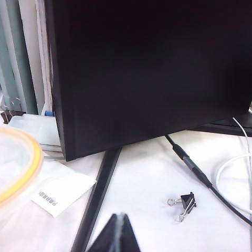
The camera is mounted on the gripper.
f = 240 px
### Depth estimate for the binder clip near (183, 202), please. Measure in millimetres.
297 millimetres

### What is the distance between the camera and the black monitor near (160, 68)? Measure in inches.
12.1 inches

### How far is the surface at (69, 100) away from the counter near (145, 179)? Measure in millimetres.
164 millimetres

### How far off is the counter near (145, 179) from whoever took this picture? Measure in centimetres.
35.5 centimetres

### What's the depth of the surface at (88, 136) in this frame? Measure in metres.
0.307 metres

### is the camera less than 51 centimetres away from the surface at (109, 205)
yes

